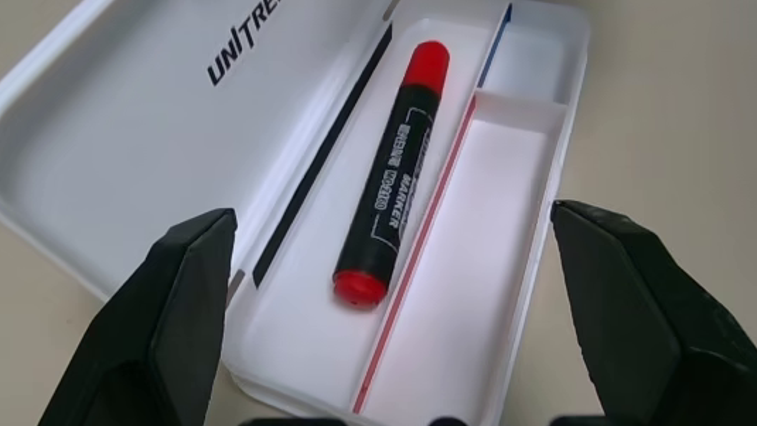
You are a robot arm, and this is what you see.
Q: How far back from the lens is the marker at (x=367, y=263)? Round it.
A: 18 cm
